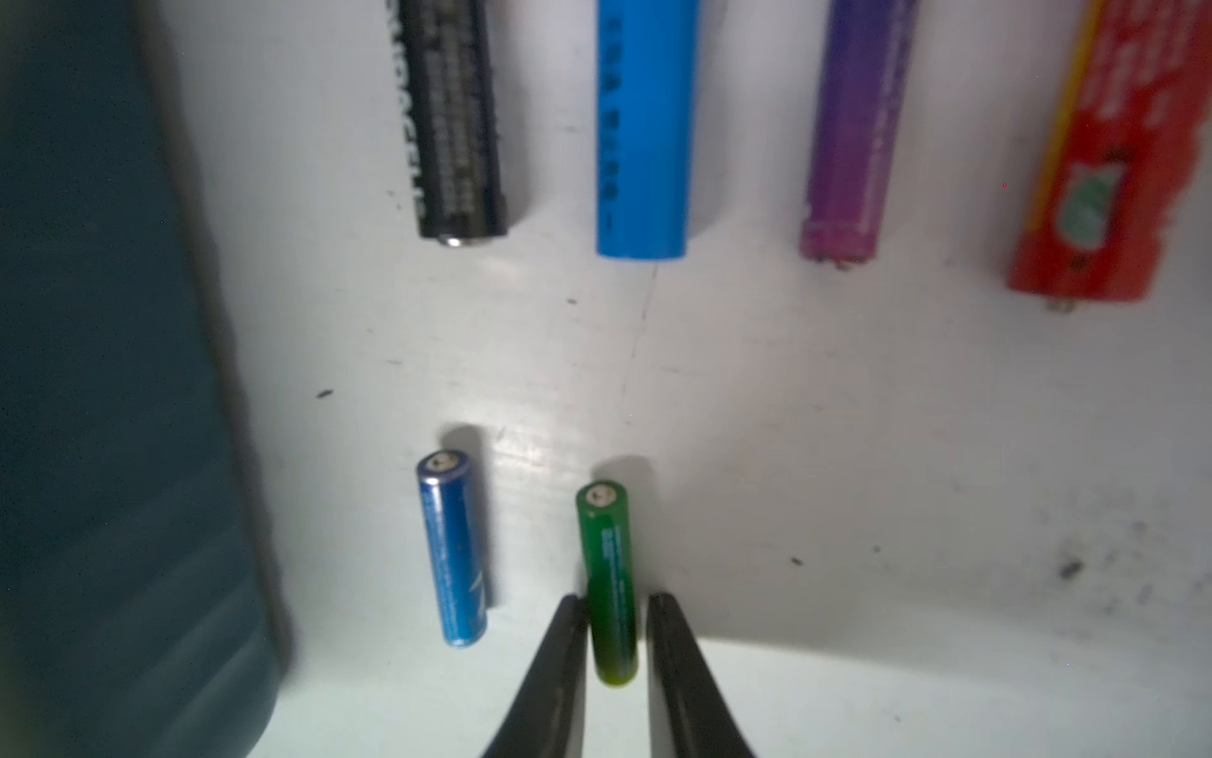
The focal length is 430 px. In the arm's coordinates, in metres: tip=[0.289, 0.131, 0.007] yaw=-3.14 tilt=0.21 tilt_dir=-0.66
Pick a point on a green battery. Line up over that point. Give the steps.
Green battery: pixel (606, 558)
Where the gripper would land: (608, 620)
Offset right in the picture ≈ 0.000 m
Offset up in the picture ≈ 0.020 m
Picture right, in the arm's axes = (cos(yaw), sin(yaw)) = (cos(-3.14), sin(-3.14)) = (-1.000, -0.002)
Picture up, in the arm's axes = (-sin(yaw), cos(yaw)) = (0.002, -1.000)
Move = offset right * picture right + offset up * picture up = 0.000 * (-1.000, -0.002) + 0.020 * (0.002, -1.000) = (0.000, -0.020) m
New position = tip + move = (0.289, 0.131) + (0.000, -0.020) = (0.289, 0.111) m
Distance to move = sqrt(0.000^2 + (-0.020)^2) = 0.02000 m
Already lined up (within 0.02 m)? 0.02000 >= 0.02, so no
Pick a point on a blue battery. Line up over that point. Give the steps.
Blue battery: pixel (452, 546)
Where the gripper would land: (608, 620)
Offset right in the picture ≈ -0.032 m
Offset up in the picture ≈ 0.019 m
Picture right, in the arm's axes = (cos(yaw), sin(yaw)) = (cos(-3.14), sin(-3.14)) = (-1.000, -0.002)
Picture up, in the arm's axes = (-sin(yaw), cos(yaw)) = (0.002, -1.000)
Move = offset right * picture right + offset up * picture up = -0.032 * (-1.000, -0.002) + 0.019 * (0.002, -1.000) = (0.032, -0.019) m
New position = tip + move = (0.289, 0.131) + (0.032, -0.019) = (0.321, 0.112) m
Distance to move = sqrt(0.032^2 + (-0.019)^2) = 0.037 m
Already lined up (within 0.02 m)? 0.037 >= 0.02, so no
